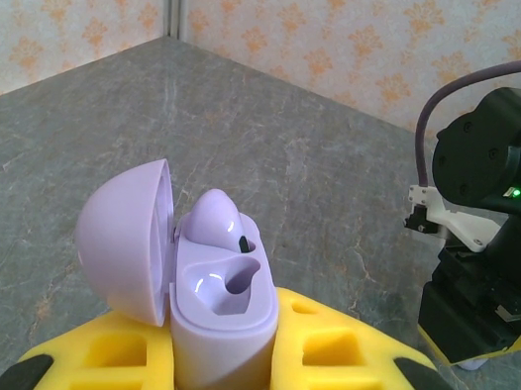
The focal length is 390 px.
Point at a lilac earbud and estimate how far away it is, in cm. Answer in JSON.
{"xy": [213, 225], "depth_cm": 8.5}
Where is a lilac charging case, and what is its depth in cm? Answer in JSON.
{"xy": [149, 266], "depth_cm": 6.0}
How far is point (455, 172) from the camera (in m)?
0.237
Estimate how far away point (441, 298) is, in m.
0.296
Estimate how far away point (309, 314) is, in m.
0.073
